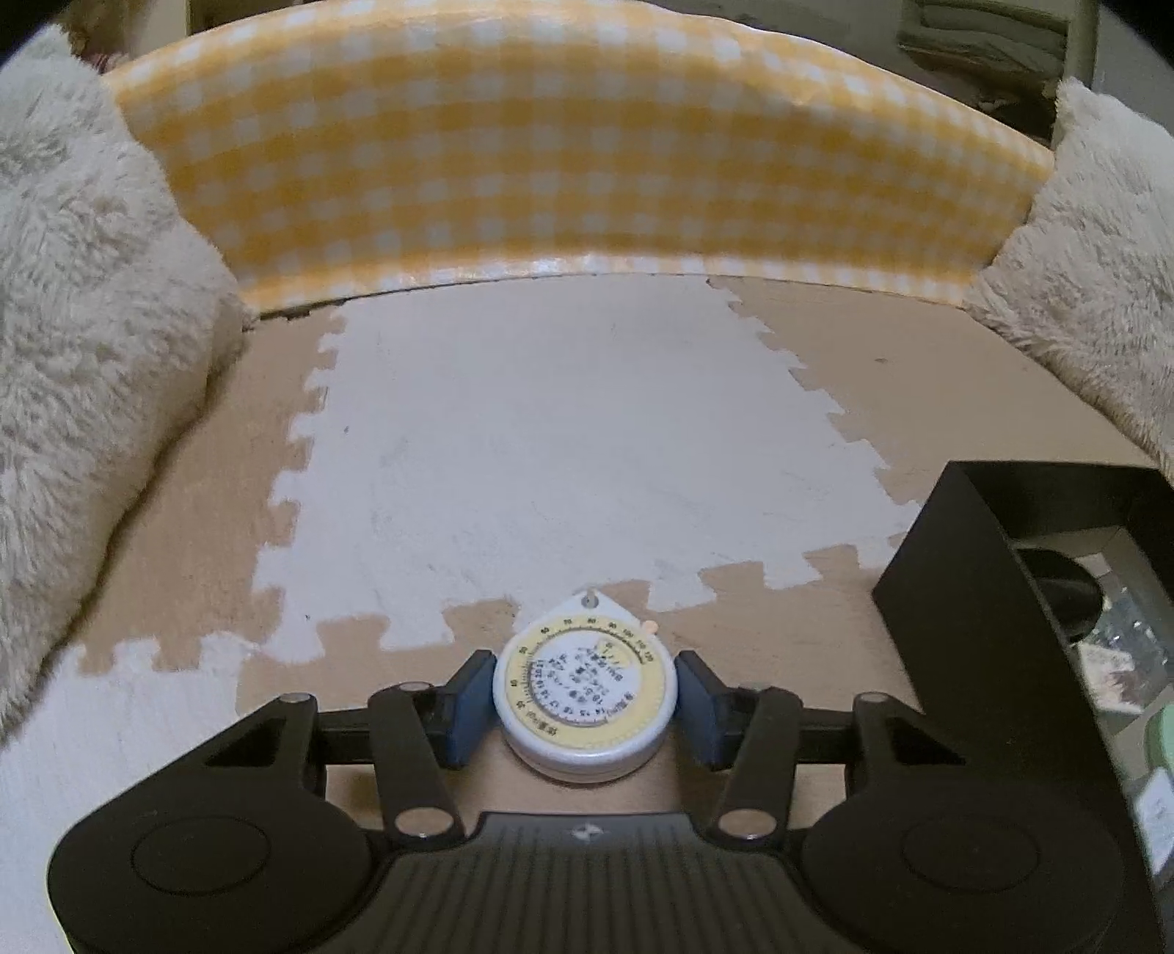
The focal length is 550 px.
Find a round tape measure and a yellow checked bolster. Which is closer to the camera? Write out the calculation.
Round tape measure: at (585, 687), depth ≈ 13.5 cm
Yellow checked bolster: at (348, 147), depth ≈ 26.8 cm
Comparison: 13.5 < 26.8
Closer: round tape measure
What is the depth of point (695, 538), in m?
0.216
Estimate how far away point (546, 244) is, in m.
0.379
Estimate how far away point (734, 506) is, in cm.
23.0
